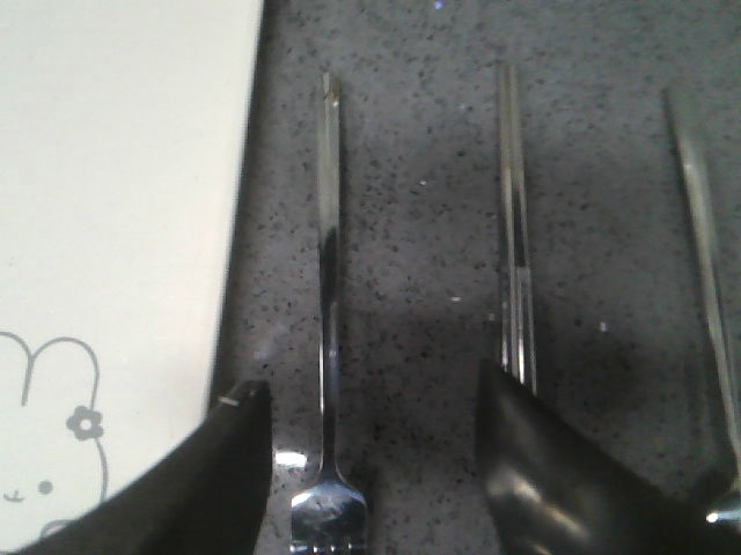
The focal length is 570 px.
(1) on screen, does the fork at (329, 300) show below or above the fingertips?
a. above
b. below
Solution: a
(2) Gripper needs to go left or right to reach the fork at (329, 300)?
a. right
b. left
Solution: b
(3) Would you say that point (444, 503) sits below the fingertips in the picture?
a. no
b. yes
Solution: b
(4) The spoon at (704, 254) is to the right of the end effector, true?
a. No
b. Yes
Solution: b
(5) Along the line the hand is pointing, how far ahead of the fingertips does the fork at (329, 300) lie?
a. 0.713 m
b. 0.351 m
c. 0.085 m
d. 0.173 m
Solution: c
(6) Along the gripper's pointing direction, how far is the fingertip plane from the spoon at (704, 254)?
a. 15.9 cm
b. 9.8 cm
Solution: b
